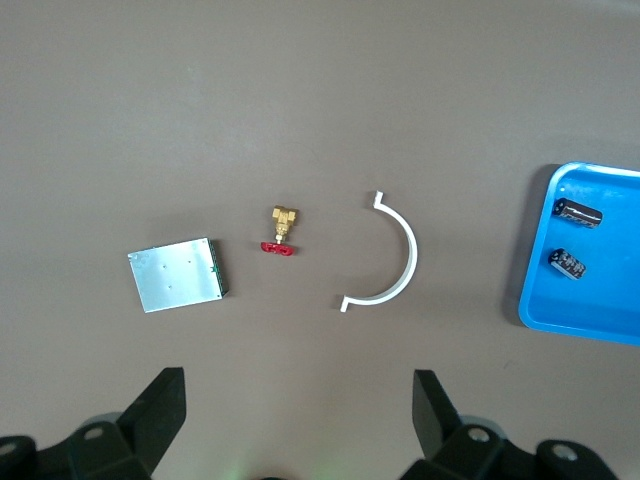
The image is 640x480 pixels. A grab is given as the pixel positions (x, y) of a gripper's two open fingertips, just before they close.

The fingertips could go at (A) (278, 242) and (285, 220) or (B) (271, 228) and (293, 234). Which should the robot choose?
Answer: B

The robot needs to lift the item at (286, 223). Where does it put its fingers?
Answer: [[271, 227], [295, 232]]

